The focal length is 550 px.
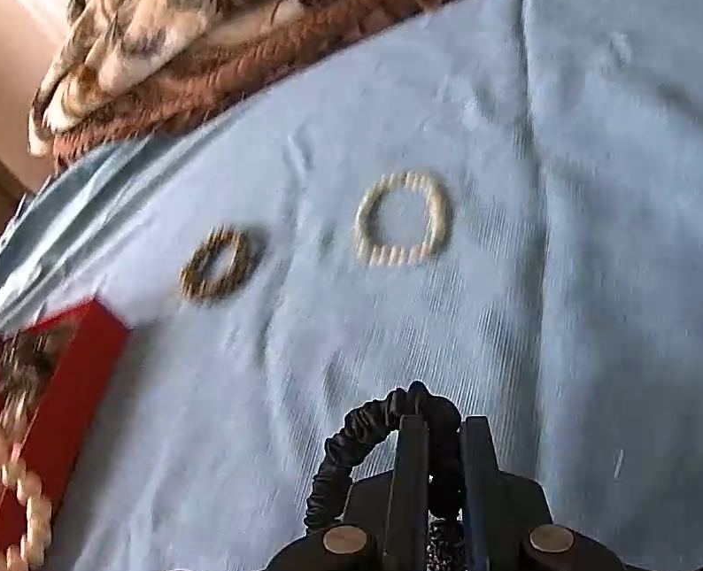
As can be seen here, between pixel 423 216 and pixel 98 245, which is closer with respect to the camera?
pixel 423 216

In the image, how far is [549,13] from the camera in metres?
0.323

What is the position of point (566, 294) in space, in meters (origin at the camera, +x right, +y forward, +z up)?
(0.075, 0.181, -0.003)

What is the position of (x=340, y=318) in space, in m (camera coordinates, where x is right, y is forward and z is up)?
(-0.005, 0.244, -0.015)

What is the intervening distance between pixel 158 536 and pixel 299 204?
0.205 meters

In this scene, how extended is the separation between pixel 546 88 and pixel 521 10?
0.419ft

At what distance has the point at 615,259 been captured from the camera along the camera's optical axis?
177 mm

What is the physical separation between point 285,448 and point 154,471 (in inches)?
3.42

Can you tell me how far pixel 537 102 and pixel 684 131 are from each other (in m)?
0.089

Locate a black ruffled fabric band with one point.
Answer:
(354, 448)

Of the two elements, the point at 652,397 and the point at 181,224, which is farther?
the point at 181,224

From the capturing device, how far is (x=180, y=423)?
0.859 feet

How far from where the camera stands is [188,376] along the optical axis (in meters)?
0.285

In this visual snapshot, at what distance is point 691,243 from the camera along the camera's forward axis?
0.160 m

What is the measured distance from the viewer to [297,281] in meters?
0.282

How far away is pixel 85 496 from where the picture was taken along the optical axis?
27.1 cm

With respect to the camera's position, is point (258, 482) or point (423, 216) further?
point (423, 216)

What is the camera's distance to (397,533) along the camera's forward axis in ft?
0.274
